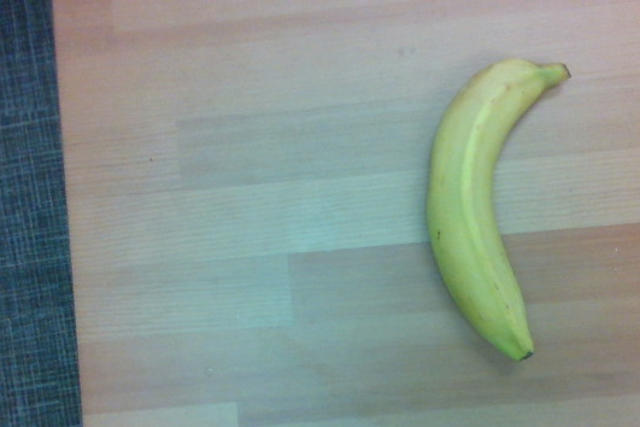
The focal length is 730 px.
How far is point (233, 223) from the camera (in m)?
0.422
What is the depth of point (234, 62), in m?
0.426
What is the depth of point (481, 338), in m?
0.411
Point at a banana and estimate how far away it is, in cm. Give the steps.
Pixel: (483, 113)
Edges: (472, 324), (507, 59)
Span in pixels = √((507 - 472)² + (324 - 59)²) = 267 px
Real span ≈ 14.6 cm
Distance = focal length · real span / span in pixels = 730 · 14.6 / 267 = 39.9 cm
